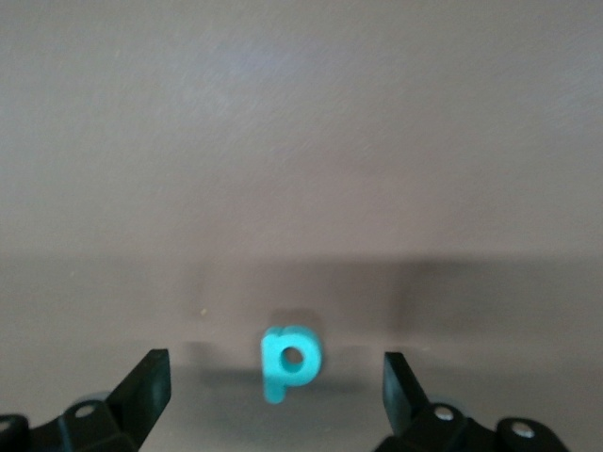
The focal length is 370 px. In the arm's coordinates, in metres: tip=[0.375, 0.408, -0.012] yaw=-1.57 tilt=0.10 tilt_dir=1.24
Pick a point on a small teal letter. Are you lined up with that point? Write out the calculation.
Small teal letter: pixel (281, 372)
Going straight down, the gripper lands at: (279, 360)
Error right in the image ~ 0.002 m
Error up in the image ~ -0.001 m
Image right, in the arm's axes = (cos(yaw), sin(yaw)) = (cos(-1.57), sin(-1.57)) = (0.001, -1.000)
Image up, in the arm's axes = (-sin(yaw), cos(yaw)) = (1.000, 0.001)
Move = error right * image right + error up * image up = 0.002 * (0.001, -1.000) + (-0.001) * (1.000, 0.001) = (-0.001, -0.002) m
Goal = tip + move = (0.375, 0.408) + (-0.001, -0.002) = (0.374, 0.406) m
Length of the move = sqrt((-0.001)**2 + (-0.002)**2) = 0.002 m
Lined up (within 0.02 m)? 0.002 < 0.02, so yes
